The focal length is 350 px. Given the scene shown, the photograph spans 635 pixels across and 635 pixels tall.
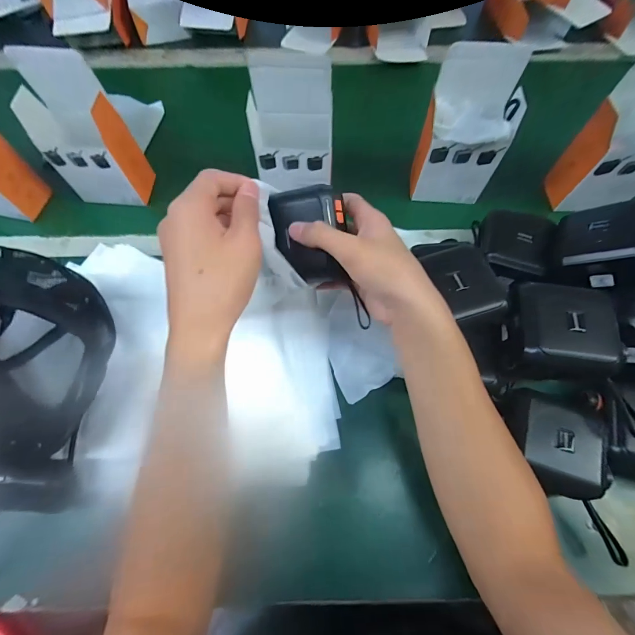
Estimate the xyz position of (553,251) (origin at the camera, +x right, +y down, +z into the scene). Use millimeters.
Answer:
(293, -82, 430)

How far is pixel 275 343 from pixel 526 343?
0.270m

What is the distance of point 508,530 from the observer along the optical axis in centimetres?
26.8

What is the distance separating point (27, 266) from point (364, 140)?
2.041 ft

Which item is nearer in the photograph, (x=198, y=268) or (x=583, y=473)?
(x=198, y=268)

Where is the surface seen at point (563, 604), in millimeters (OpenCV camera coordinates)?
(170, 198, 239)

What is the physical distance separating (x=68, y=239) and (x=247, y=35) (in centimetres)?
53.8

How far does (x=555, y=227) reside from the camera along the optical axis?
0.443m

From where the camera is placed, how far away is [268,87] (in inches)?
17.08

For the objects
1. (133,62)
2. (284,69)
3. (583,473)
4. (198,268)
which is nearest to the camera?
(198,268)

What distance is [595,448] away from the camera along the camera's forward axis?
334mm

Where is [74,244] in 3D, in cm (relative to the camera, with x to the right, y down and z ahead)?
(-34.9, -10.5, 49.8)

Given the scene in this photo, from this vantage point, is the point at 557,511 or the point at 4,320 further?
the point at 4,320

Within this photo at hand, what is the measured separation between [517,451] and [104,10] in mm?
911

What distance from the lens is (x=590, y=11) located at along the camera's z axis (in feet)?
2.044

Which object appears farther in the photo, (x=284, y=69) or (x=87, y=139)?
(x=87, y=139)

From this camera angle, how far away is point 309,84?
0.424 meters

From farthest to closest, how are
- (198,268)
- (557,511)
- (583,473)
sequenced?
(557,511)
(583,473)
(198,268)

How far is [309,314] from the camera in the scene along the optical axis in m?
0.448

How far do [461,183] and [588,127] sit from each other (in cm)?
16.8

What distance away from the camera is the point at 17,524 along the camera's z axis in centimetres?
37.1

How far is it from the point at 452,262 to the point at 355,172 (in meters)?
0.440

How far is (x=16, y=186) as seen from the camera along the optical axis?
1.593ft
